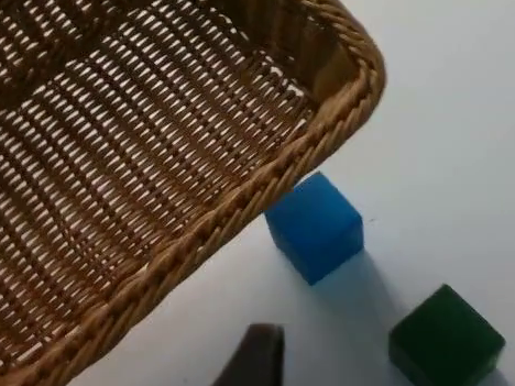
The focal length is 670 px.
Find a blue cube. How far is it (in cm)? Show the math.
Pixel: (315, 224)
Edge pixels: (285, 253), (348, 202)
Size in pixels = √((348 − 285)² + (253 − 202)²) = 81 px
Physical size ≈ 5.8 cm
Distance from the camera = focal length × physical size / size in pixels = 670 × 5.8 / 81 = 48.0 cm
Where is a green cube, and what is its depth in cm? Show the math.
Pixel: (445, 345)
Edge pixels: (410, 379), (479, 315)
Size in pixels = √((479 − 410)² + (379 − 315)²) = 94 px
Physical size ≈ 6.1 cm
Distance from the camera = focal length × physical size / size in pixels = 670 × 6.1 / 94 = 43.5 cm
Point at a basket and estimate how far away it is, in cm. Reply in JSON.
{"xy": [159, 75], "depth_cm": 43.0}
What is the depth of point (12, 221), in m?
0.397
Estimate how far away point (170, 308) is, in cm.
48.4
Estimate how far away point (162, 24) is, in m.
0.441
